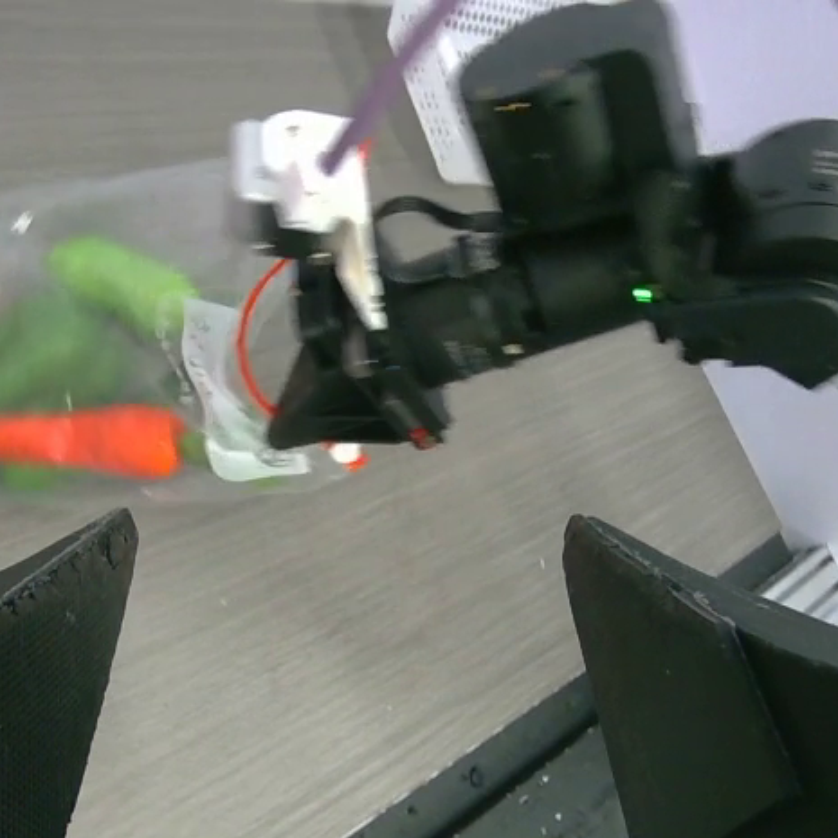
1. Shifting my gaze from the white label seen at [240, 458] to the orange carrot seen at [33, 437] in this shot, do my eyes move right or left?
left
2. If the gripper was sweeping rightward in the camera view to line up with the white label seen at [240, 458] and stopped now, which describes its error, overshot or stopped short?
overshot
